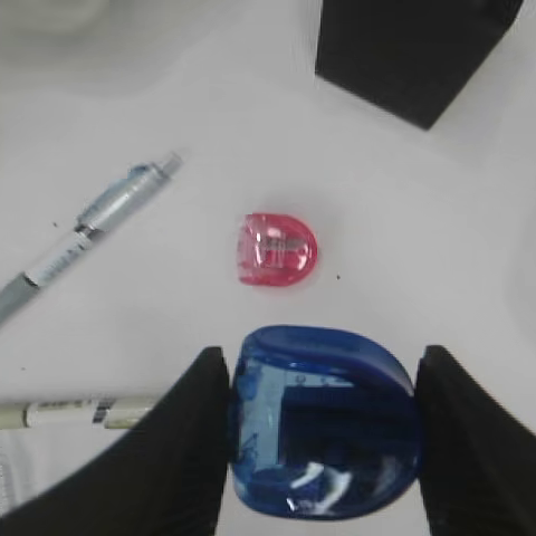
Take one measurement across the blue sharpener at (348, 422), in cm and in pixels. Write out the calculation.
Real size: about 3.5 cm
Endpoints: (230, 422), (419, 422)
Apparent size = 419 - 230 = 189 px
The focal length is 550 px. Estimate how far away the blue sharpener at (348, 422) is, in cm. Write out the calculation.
Distance from the camera = focal length * real size / apparent size = 550 * 3.5 / 189 = 10.2 cm
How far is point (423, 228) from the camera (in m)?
0.300
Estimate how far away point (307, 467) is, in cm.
10.0
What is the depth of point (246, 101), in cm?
29.8
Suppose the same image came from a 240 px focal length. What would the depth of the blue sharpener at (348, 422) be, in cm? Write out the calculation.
Distance from the camera = focal length * real size / apparent size = 240 * 3.5 / 189 = 4.4 cm
